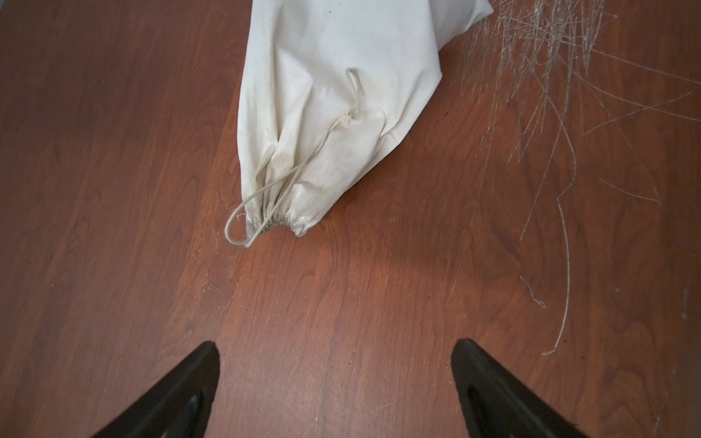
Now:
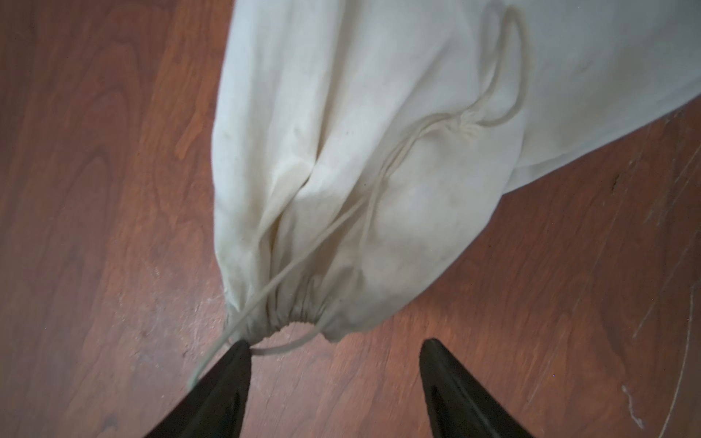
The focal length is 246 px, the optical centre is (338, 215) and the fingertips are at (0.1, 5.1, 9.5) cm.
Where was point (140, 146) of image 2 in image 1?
[212, 170]
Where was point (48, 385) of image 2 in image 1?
[161, 305]
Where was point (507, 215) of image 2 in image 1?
[413, 172]
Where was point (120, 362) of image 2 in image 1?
[197, 288]
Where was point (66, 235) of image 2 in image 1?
[176, 220]
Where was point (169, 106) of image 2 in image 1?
[226, 148]
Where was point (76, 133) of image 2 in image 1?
[184, 169]
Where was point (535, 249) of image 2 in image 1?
[435, 189]
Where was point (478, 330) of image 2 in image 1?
[406, 246]
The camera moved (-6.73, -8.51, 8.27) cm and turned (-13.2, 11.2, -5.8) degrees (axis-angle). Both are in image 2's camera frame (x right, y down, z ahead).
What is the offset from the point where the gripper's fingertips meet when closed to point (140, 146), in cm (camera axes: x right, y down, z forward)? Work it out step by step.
Match in image 1: (212, 170)
Lens distortion: small
With the camera's turn undone = (212, 170) rotated by (13.2, -11.2, 5.8) degrees = (138, 78)
Disparity in y = 78 − 146 = -68 px
Pixels from centre = 78 − 215 = -137 px
Depth = (focal length × move down − pixels from centre × move ahead) / disparity = (246 × (-8.51) − (-137) × 8.27) / (-68) = (-2093.46 − (-1132.99)) / (-68) = -960.47 / (-68) = 14.1 cm
Right of the camera ≈ -11.4 cm
Down from the camera ≈ -3.7 cm
Offset = (right, down, depth) − fingertips = (-11.4, -3.7, 14.1) − (0.1, 5.1, 9.5) = (-11.5, -8.8, 4.6) cm
Between the fingers? no
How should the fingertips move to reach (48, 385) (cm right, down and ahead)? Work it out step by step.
Match in image 1: (161, 305)
Lens distortion: small
With the camera's turn undone = (161, 305) rotated by (13.2, -11.2, 5.8) degrees = (81, 232)
Disparity in y = 232 − 385 = -153 px
Pixels from centre = 232 − 215 = 17 px
Depth = (focal length × move down − pixels from centre × move ahead) / disparity = (246 × (-8.51) − 17 × 8.27) / (-153) = (-2093.46 − 140.59) / (-153) = -2234.05 / (-153) = 14.6 cm
Right of the camera ≈ -17.2 cm
Down from the camera ≈ 9.5 cm
Offset = (right, down, depth) − fingertips = (-17.2, 9.5, 14.6) − (0.1, 5.1, 9.5) = (-17.3, 4.4, 5.1) cm
Between the fingers? no
